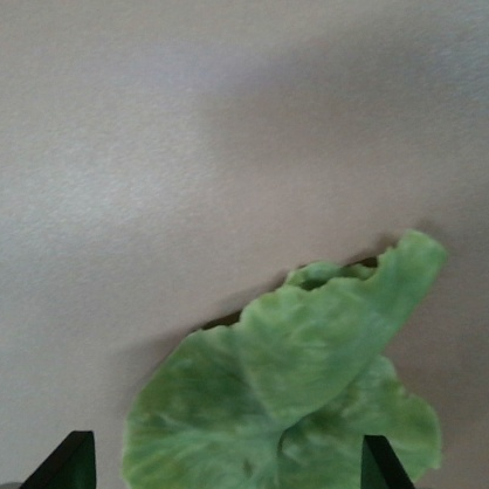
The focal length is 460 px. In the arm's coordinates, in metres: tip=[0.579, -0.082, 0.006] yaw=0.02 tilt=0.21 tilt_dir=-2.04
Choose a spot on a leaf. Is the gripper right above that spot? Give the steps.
Leaf: at (289, 434)
Going straight down, the gripper lands at: (231, 446)
Offset right in the image ≈ 0.022 m
Offset up in the image ≈ 0.005 m
Image right, in the arm's axes = (cos(yaw), sin(yaw)) = (cos(0.02), sin(0.02)) = (1.000, 0.020)
Image up, in the arm's axes = (-sin(yaw), cos(yaw)) = (-0.020, 1.000)
Move = offset right × image right + offset up × image up = 0.022 × (1.000, 0.020) + 0.005 × (-0.020, 1.000) = (0.022, 0.005) m
Target = tip + move = (0.579, -0.082) + (0.022, 0.005) = (0.601, -0.077) m
Length of the move = √(0.022² + 0.005²) = 0.023 m
Lined up (within 0.02 m)? 0.023 ≥ 0.02, so no
